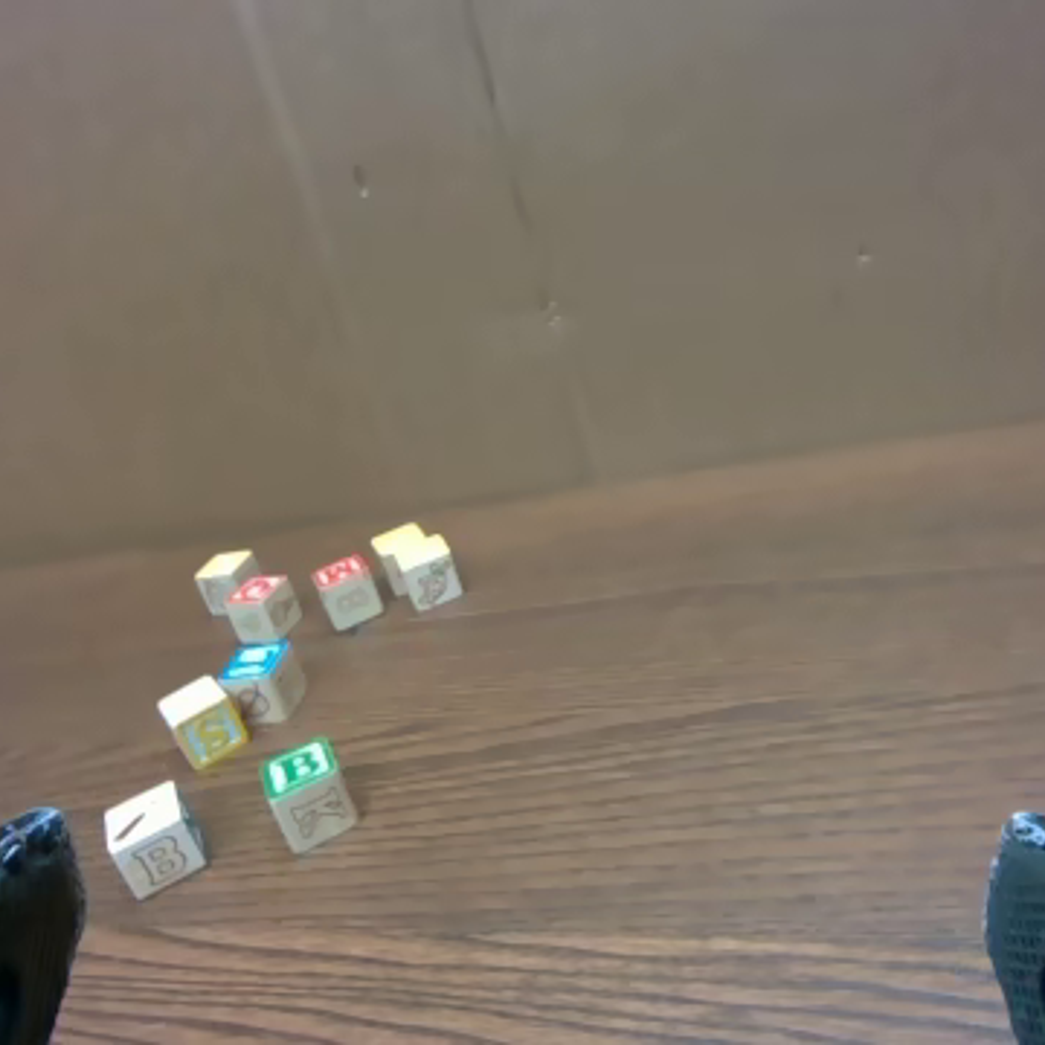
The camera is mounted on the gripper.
Centring the cream hammer-marked cube near (262, 677) horizontally in the photo means moving it to the right.
Toward the cream hammer-marked cube near (262, 677), the pale block near (346, 582) needs a camera-frame move of 0.03 m left, 0.04 m down and 0.07 m back.
